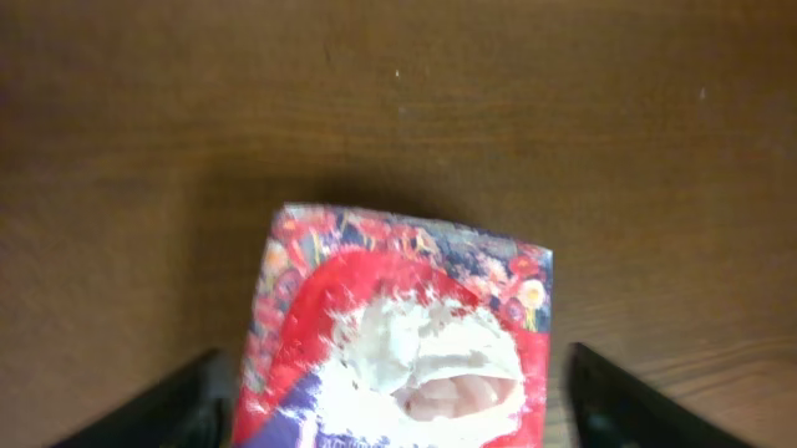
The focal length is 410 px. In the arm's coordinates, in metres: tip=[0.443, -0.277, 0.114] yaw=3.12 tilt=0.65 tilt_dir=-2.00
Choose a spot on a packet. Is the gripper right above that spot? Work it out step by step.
Packet: pixel (396, 355)
Where the gripper would land: (352, 335)
Offset right in the picture ~ 0.017 m
Offset up in the picture ~ -0.008 m
Picture right, in the arm's axes = (cos(yaw), sin(yaw)) = (cos(3.12), sin(3.12)) = (-1.000, 0.022)
Picture up, in the arm's axes = (-sin(yaw), cos(yaw)) = (-0.022, -1.000)
Move = offset right * picture right + offset up * picture up = 0.017 * (-1.000, 0.022) + (-0.008) * (-0.022, -1.000) = (-0.017, 0.008) m
New position = tip + move = (0.443, -0.277) + (-0.017, 0.008) = (0.426, -0.269) m
Length of the move = sqrt((-0.017)**2 + 0.008**2) = 0.019 m
Lined up (within 0.02 m)? 0.019 < 0.02, so yes
